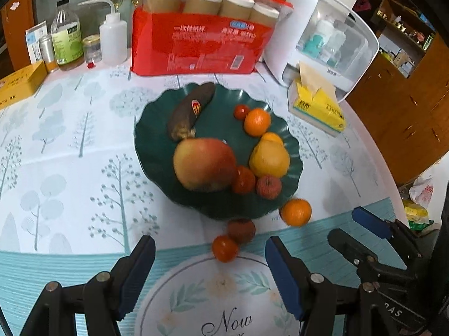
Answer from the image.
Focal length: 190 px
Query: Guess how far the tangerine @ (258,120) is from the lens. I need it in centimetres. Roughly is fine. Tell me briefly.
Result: Approximately 26cm.
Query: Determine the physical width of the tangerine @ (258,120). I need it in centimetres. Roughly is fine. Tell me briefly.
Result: Probably around 4cm.
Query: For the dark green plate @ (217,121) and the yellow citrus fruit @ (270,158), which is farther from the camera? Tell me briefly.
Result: My answer is the dark green plate.
